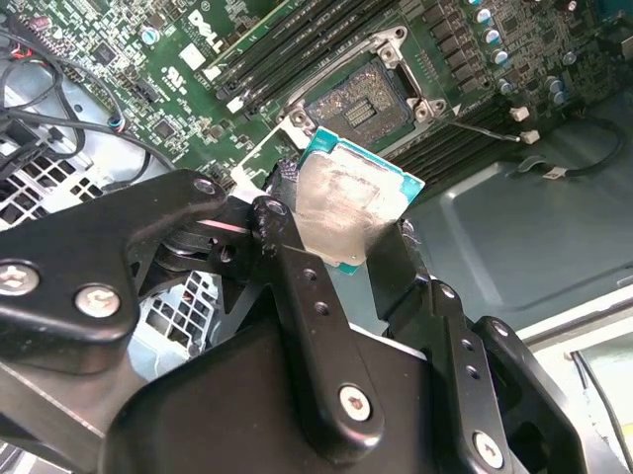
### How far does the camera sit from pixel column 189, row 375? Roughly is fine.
6 cm

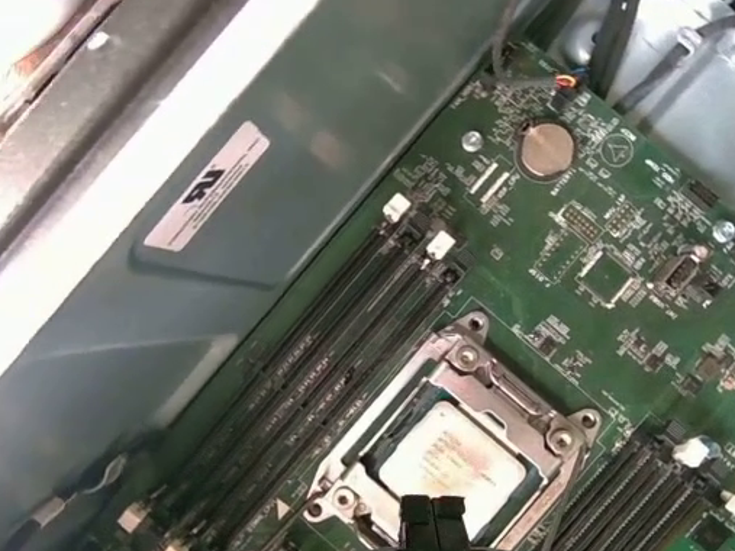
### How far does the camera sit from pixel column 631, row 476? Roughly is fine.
21 cm

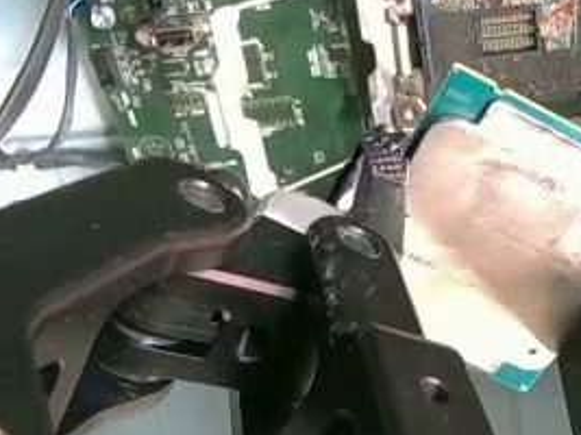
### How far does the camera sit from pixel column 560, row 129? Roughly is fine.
13 cm

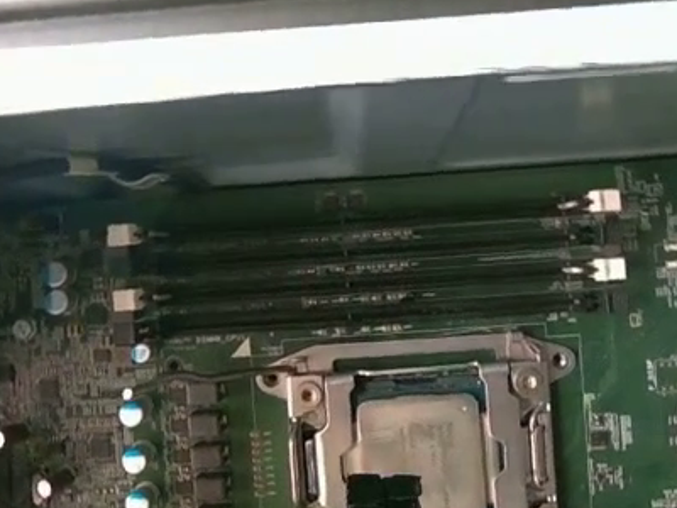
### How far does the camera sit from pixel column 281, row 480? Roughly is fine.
22 cm

